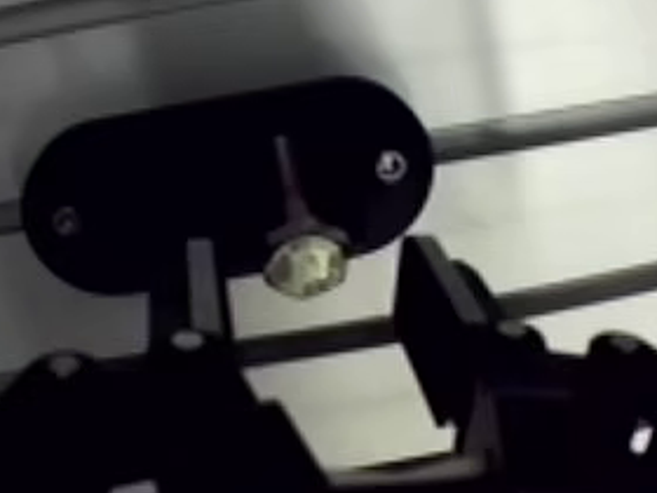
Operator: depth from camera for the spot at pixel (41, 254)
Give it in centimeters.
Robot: Roughly 22.0 cm from the viewpoint.
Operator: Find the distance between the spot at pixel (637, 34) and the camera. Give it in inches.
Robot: The spot at pixel (637, 34) sits about 9.0 in away.
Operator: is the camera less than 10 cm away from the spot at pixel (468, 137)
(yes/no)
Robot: No
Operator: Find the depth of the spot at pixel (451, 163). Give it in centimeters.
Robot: Close to 23.7 cm.
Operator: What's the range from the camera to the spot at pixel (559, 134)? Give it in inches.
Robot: The depth is 9.5 in.
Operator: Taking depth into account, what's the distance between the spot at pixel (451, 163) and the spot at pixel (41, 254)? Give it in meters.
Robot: Just about 0.109 m.
